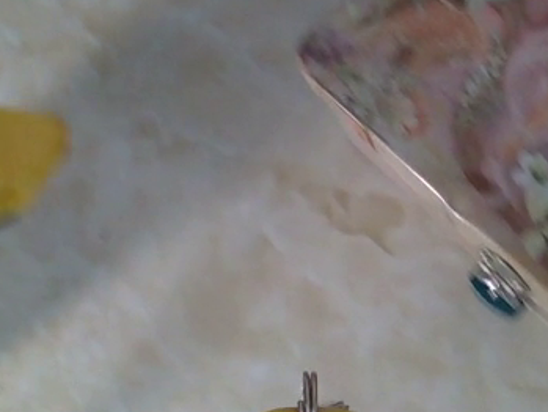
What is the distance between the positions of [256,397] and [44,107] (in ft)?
0.771

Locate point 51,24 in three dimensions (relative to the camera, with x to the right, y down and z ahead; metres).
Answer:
(-0.152, -0.124, 0.428)

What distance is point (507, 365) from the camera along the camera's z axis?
274mm

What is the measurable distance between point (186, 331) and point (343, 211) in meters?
0.105

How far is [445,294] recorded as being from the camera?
292 millimetres

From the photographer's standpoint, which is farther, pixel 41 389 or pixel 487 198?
pixel 41 389

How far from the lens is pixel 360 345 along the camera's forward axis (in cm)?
29.9

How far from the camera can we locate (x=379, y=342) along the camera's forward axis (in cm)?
29.7

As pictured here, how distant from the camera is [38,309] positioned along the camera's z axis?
36.8 centimetres

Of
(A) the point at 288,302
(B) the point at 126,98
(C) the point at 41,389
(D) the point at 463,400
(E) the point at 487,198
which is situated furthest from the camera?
(B) the point at 126,98

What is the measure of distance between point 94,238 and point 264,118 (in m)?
0.122

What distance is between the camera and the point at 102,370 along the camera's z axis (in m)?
0.342

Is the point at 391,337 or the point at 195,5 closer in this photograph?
the point at 391,337

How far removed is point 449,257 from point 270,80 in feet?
0.470

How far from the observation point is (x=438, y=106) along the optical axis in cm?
23.0

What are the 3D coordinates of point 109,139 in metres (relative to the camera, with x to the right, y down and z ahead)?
(-0.101, -0.041, 0.384)

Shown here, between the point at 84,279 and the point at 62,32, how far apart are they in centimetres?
17.4

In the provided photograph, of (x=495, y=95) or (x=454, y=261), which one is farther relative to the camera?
(x=454, y=261)

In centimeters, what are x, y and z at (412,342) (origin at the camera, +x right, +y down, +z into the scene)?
(6.6, 6.5, 29.2)

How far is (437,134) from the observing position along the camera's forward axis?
0.227 metres

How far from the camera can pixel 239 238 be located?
33.7cm

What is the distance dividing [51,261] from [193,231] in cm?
9.4

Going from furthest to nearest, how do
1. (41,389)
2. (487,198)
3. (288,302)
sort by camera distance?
(41,389) → (288,302) → (487,198)
